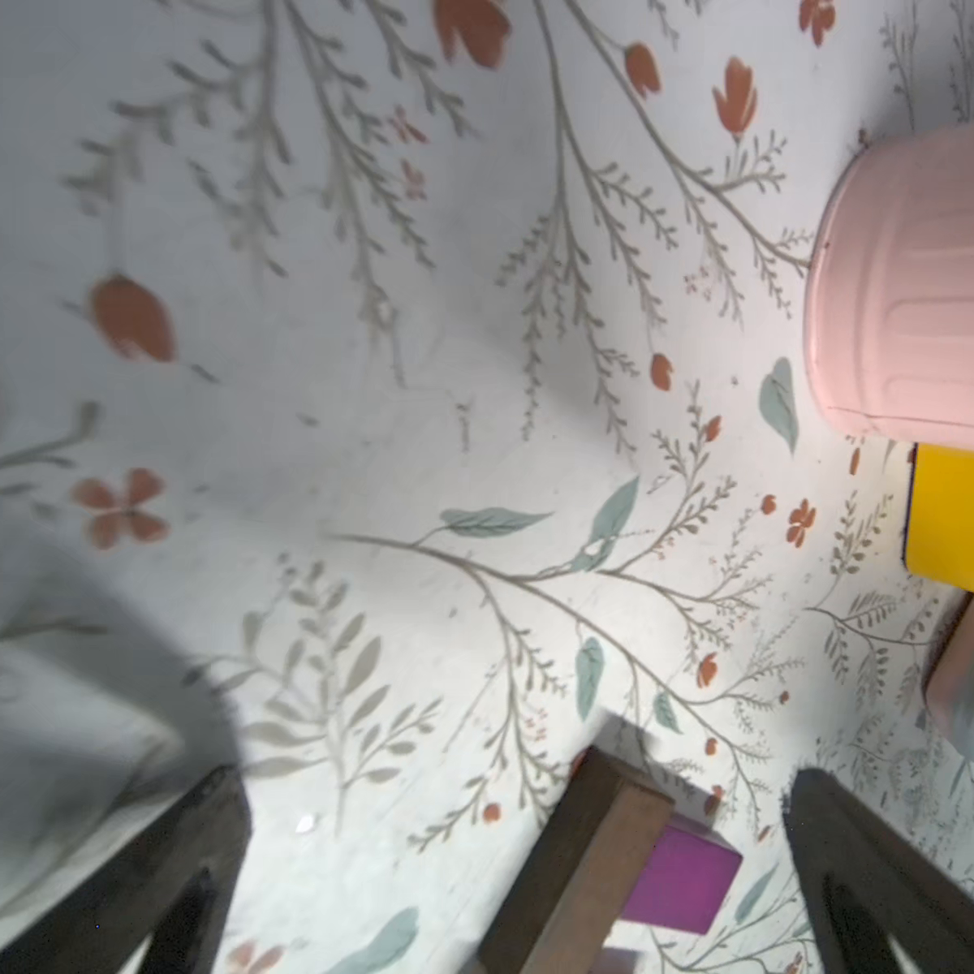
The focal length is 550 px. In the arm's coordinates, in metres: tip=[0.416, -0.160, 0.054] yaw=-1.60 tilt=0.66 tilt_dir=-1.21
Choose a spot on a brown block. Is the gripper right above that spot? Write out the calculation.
Brown block: at (587, 843)
Spot straight below the gripper: (432, 697)
Gap right in the picture ≈ 0.036 m
Gap up in the picture ≈ -0.047 m
Picture right, in the arm's axes = (cos(yaw), sin(yaw)) = (cos(-1.60), sin(-1.60)) = (-0.029, -1.000)
Picture up, in the arm's axes = (-sin(yaw), cos(yaw)) = (1.000, -0.029)
Move = gap right * picture right + gap up * picture up = 0.036 * (-0.029, -1.000) + (-0.047) * (1.000, -0.029) = (-0.048, -0.035) m
Goal = tip + move = (0.416, -0.160) + (-0.048, -0.035) = (0.368, -0.195) m
Length of the move = sqrt((-0.048)^2 + (-0.035)^2) = 0.059 m
Lined up (within 0.02 m)? 0.059 >= 0.02, so no
